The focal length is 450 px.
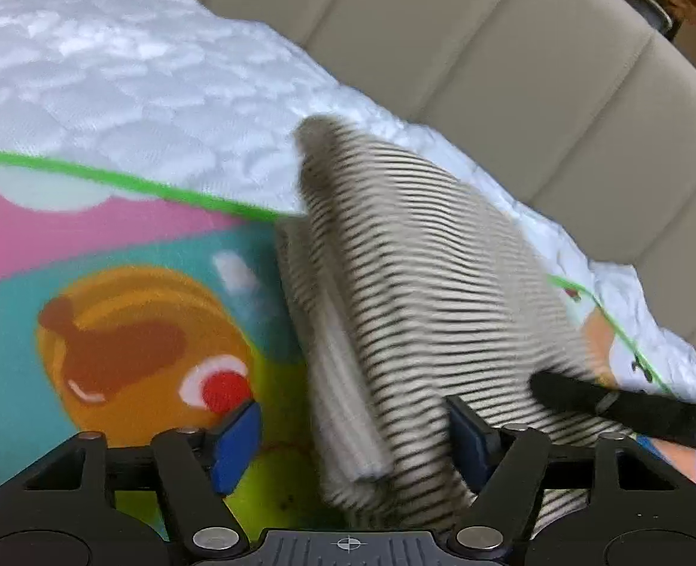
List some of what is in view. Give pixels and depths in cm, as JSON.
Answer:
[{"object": "bright cartoon-printed play mat", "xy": [46, 275], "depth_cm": 14.3}, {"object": "white quilted bed cover", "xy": [77, 78], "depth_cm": 25.5}, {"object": "beige padded headboard", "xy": [555, 102], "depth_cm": 47.5}]

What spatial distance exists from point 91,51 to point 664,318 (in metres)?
0.765

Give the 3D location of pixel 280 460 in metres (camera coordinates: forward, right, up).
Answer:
(0.149, -0.024, -0.063)

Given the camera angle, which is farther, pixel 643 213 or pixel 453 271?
pixel 643 213

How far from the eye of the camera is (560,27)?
17.04 inches

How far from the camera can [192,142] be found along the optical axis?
26.5 centimetres

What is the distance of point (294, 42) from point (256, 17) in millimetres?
69

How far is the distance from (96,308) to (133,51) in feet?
0.944

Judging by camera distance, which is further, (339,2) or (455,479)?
(339,2)

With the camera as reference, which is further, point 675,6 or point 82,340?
point 675,6

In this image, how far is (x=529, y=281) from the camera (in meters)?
0.183

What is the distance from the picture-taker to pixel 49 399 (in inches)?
4.58

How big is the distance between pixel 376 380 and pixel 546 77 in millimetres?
495

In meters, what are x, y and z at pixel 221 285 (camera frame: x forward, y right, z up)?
(0.190, -0.055, -0.001)

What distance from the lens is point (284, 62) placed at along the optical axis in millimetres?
472

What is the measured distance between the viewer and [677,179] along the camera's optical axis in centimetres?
46.2

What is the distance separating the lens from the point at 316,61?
0.531 m

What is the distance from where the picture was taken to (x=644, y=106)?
1.444 feet
